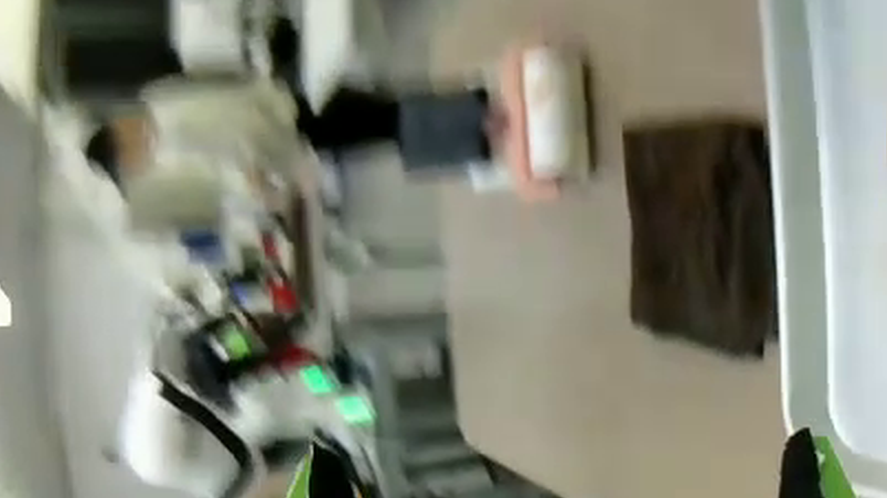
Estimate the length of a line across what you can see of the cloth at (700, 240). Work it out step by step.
True span ≈ 16.6 cm
Opposite edges: (695, 117), (705, 346)
Span in pixels = √((705 - 695)² + (346 - 117)²) = 229 px
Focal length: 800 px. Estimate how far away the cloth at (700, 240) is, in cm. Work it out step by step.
Distance = focal length · true span / span in pixels = 800 · 16.6 / 229 = 58.0 cm
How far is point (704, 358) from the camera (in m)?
0.59
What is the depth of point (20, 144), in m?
4.76
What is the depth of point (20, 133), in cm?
473.1
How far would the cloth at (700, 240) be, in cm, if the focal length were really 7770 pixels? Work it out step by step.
Distance = focal length · true span / span in pixels = 7770 · 16.6 / 229 = 563.2 cm
